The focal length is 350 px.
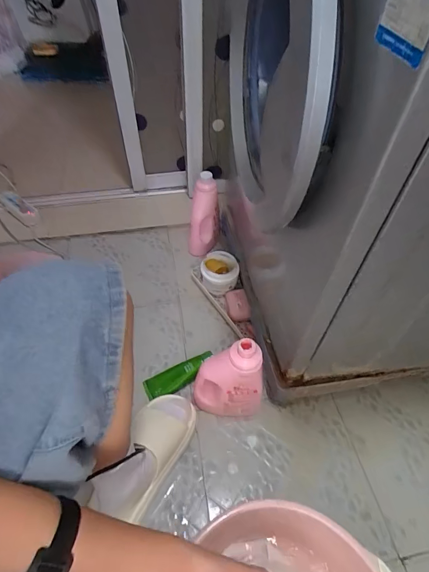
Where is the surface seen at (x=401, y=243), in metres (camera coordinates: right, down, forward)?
(0.213, -0.049, 0.397)

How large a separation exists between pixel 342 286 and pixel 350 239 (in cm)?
8.9

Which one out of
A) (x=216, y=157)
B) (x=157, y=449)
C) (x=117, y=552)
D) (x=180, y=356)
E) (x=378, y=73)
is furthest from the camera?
(x=216, y=157)

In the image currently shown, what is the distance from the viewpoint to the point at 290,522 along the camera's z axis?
52.2 cm

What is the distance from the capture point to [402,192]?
334 mm

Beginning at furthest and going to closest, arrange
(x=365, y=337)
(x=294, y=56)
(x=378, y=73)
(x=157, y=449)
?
1. (x=157, y=449)
2. (x=365, y=337)
3. (x=294, y=56)
4. (x=378, y=73)

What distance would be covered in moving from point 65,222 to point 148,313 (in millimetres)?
565

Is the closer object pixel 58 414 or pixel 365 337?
pixel 58 414

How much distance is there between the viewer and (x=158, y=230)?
1.100 meters

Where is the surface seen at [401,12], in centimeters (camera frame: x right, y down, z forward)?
(13.7, -20.0, 25.5)

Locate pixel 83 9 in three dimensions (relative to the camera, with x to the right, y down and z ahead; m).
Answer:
(-0.553, -1.168, 1.472)

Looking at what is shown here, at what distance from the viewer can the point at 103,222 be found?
4.119 feet

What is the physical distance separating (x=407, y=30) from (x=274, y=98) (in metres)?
0.313

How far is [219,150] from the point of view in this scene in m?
1.114

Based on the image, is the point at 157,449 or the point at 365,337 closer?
the point at 365,337

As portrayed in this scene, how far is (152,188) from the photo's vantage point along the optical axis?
121.9 cm

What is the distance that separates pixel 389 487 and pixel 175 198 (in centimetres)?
100.5

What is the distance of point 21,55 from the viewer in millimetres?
1865

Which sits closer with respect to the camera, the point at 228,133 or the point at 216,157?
the point at 228,133

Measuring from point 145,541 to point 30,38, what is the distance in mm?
2225

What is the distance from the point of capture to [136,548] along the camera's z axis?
0.360m

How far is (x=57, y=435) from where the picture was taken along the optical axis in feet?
1.059

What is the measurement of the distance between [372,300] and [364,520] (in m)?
0.408
